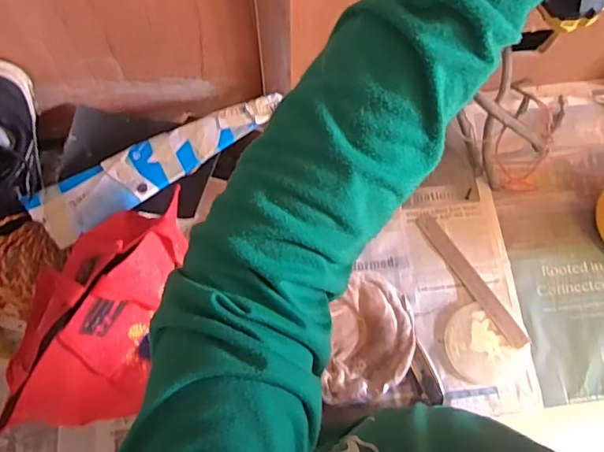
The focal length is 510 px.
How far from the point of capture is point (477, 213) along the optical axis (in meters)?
0.791

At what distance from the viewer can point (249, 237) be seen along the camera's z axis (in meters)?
0.252

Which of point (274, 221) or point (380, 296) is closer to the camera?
point (274, 221)

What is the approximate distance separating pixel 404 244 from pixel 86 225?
0.455 meters

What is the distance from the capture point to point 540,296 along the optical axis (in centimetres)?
74.0

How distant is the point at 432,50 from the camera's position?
218 millimetres

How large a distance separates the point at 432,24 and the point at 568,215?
670 mm

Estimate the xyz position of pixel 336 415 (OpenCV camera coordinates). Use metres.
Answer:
(0.046, 0.254, 0.676)

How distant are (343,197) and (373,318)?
49.1 cm

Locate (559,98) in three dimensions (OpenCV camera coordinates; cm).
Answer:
(43.1, -21.4, 84.6)

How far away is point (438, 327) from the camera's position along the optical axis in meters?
0.729

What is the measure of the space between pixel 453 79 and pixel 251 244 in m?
0.123

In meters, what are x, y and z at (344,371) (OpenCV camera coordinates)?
(0.057, 0.198, 0.688)

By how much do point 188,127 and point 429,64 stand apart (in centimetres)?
54.6

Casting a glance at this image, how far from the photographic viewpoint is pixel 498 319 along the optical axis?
2.357 feet

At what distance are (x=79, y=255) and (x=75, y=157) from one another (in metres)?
0.195

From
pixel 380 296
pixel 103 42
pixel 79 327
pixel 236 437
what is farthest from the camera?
pixel 380 296

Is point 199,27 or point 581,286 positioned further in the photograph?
point 581,286

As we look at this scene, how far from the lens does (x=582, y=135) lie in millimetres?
828

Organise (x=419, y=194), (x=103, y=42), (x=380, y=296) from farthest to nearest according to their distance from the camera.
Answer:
(x=419, y=194), (x=380, y=296), (x=103, y=42)

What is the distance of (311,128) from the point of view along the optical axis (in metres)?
0.241

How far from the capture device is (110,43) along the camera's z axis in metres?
0.634

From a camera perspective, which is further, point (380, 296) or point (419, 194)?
point (419, 194)
